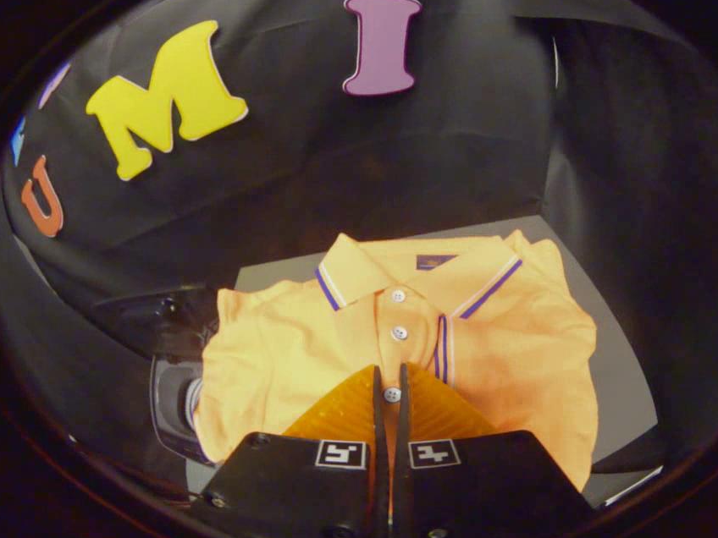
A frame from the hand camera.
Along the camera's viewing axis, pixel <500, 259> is 20.3 cm out.
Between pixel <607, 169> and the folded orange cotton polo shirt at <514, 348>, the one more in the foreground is the folded orange cotton polo shirt at <514, 348>.
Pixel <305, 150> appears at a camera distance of 50.1 cm.
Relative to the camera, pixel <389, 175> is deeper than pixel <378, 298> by 36.4 cm.
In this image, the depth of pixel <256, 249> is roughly 69.1 cm.
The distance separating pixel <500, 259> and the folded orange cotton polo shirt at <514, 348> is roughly 8.9 cm.
